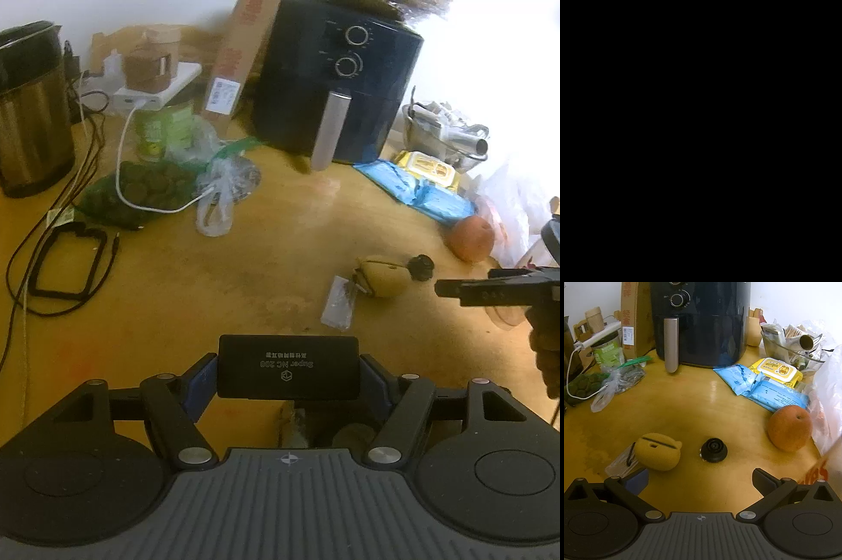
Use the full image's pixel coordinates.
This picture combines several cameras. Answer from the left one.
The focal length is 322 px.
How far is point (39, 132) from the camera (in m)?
0.327
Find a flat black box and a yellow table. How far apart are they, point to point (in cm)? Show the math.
Flat black box: pixel (288, 366), depth ≈ 13.5 cm
Yellow table: pixel (205, 280), depth ≈ 35.4 cm
Gap in the image plane ≈ 10.2 cm
Depth gap = 35.4 − 13.5 = 21.9 cm
Distance = √(gap in the image plane² + depth gap²) = √(10.2² + 21.9²) = 24.2 cm
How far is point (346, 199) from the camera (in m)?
0.499
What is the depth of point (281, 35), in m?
0.381
